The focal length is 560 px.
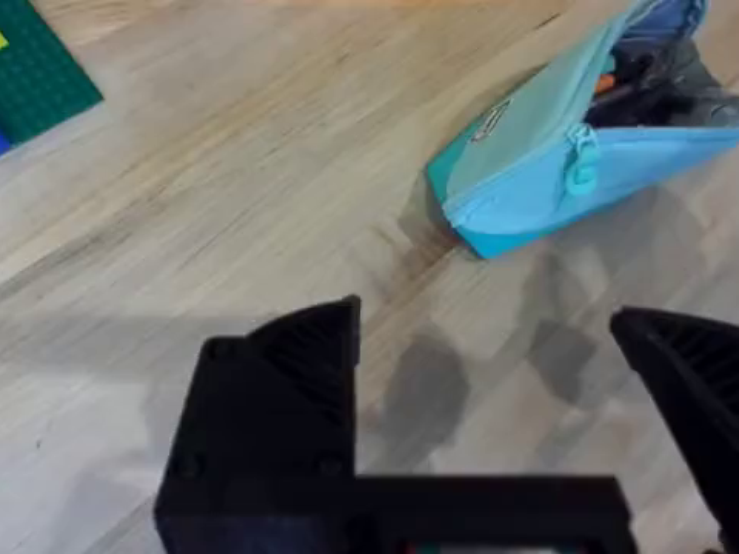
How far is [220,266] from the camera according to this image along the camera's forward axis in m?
0.329

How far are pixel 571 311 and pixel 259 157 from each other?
24.0 cm

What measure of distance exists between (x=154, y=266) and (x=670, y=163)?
0.323m

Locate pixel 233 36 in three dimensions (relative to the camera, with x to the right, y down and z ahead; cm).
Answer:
(-8.7, -15.4, 35.8)

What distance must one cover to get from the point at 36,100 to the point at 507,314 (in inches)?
12.40

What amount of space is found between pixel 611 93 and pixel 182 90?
0.296m

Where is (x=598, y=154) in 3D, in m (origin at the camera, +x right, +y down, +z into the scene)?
(0.129, -0.069, 0.319)

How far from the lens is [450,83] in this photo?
40.4 cm

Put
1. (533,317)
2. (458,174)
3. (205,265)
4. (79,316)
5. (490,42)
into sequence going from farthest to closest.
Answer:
1. (490,42)
2. (533,317)
3. (458,174)
4. (205,265)
5. (79,316)

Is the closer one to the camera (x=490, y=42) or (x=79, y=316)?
(x=79, y=316)

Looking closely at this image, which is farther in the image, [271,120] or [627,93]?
[627,93]

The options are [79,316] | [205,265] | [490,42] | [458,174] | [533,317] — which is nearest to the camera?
[79,316]

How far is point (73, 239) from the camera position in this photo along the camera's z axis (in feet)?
1.005

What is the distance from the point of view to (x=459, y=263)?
380mm

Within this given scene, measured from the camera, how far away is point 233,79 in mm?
353

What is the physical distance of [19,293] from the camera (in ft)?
0.962

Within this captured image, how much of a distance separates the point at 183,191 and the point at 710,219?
0.408 m

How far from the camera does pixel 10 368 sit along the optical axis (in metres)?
0.286

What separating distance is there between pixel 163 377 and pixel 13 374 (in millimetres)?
74

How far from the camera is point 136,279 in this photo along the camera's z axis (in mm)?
313

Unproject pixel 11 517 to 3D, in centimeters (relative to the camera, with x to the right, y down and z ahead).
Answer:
(-17.8, 11.9, 27.4)

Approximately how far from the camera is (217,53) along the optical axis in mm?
353

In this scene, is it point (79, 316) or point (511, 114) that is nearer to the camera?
point (79, 316)
